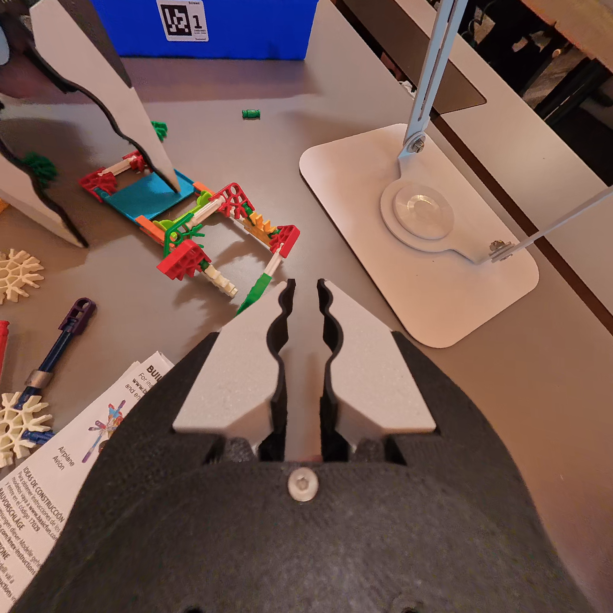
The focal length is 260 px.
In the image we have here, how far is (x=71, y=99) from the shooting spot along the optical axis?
9.09 inches

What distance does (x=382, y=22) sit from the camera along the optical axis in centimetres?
37.1

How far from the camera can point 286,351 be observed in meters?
0.188

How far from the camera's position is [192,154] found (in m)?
0.234

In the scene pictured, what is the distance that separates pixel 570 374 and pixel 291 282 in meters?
0.260

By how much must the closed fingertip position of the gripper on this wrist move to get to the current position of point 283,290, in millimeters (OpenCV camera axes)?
(-11, 7, -32)

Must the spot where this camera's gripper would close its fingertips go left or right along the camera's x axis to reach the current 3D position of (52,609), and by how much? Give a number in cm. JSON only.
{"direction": "left", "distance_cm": 3.6}

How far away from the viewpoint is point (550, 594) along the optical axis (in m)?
0.040

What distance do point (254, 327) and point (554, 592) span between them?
8.9 cm

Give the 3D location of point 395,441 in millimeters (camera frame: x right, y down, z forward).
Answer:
(21, 32, 61)

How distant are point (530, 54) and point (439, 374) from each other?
2.188 meters

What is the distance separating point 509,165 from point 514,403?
27.9 cm

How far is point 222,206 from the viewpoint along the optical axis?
17.8 cm

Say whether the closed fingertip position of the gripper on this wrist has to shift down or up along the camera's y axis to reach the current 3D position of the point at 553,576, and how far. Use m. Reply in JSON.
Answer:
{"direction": "down", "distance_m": 0.059}

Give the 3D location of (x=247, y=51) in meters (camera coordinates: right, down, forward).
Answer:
(-0.065, -0.282, 0.284)

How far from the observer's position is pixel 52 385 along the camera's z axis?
156 mm

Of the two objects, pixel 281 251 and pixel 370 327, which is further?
pixel 281 251

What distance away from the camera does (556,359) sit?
22.5 centimetres

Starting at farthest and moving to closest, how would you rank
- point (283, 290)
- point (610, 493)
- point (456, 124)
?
point (456, 124), point (610, 493), point (283, 290)

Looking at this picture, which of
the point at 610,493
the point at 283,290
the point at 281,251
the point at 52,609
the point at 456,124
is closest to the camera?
the point at 52,609

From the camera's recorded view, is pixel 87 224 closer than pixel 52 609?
No

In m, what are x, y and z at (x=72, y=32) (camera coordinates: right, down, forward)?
(-0.121, -0.141, 0.133)

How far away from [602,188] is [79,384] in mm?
576

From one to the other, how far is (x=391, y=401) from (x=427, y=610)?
1.50 inches

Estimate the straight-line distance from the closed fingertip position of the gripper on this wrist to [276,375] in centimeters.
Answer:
8.5

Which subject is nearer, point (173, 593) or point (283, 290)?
point (173, 593)

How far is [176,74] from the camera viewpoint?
0.265 meters
